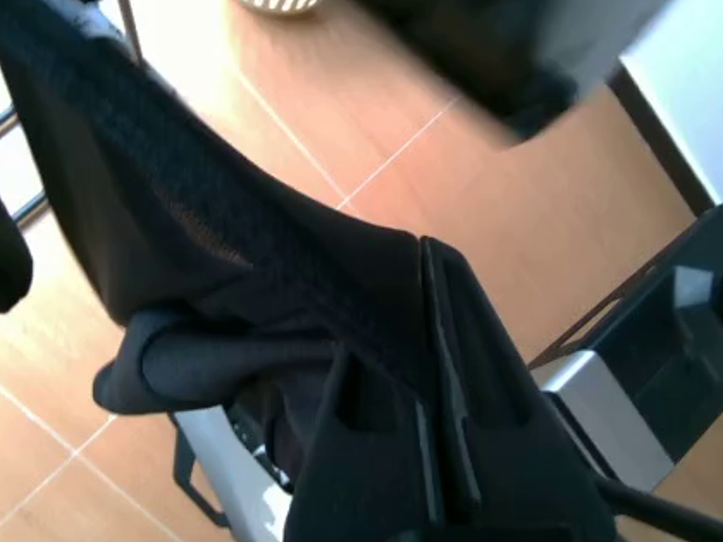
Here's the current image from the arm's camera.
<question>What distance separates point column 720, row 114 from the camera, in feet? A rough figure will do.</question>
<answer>Around 5 ft.</answer>
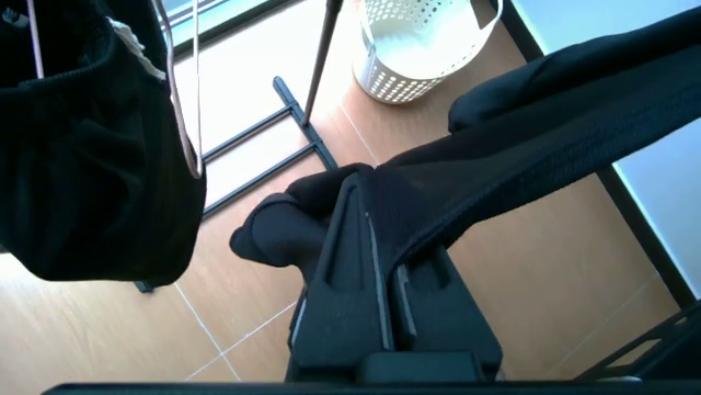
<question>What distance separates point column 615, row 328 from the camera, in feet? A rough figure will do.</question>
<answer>Around 5 ft.</answer>
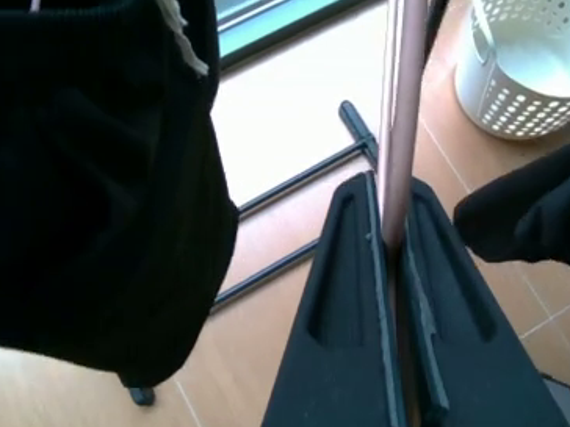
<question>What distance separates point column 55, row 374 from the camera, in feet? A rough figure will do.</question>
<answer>Around 4 ft.</answer>
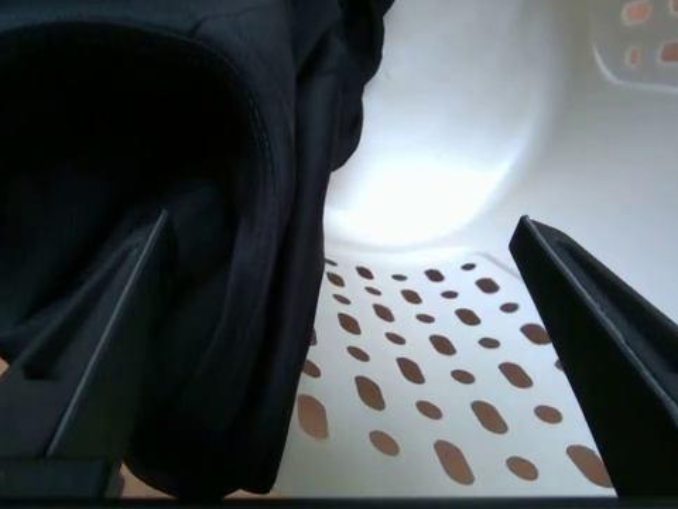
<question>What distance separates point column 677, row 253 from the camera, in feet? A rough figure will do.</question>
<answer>Around 1 ft.</answer>
